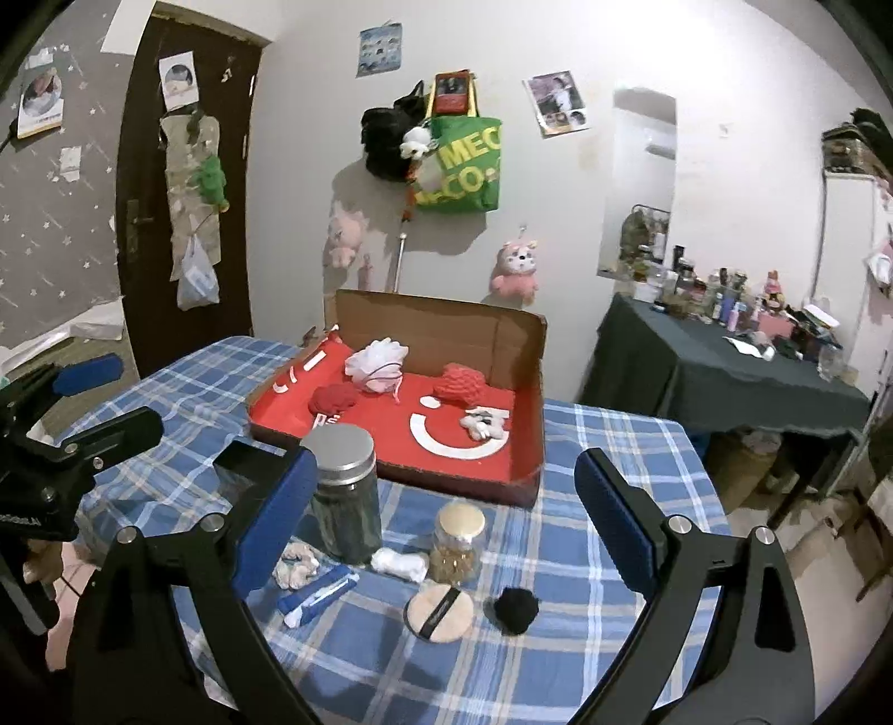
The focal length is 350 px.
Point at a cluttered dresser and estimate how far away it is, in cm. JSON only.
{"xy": [726, 385], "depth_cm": 68.2}
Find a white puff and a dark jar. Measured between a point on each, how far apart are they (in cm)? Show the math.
White puff: at (377, 360), depth ≈ 51.4 cm
Dark jar: at (346, 494), depth ≈ 22.6 cm
Gap in the image plane ≈ 9.7 cm
Depth gap = 51.4 − 22.6 = 28.8 cm
Distance = √(gap in the image plane² + depth gap²) = √(9.7² + 28.8²) = 30.4 cm
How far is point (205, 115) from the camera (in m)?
1.000
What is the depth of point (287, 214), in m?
1.497
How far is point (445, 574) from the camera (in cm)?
24.7
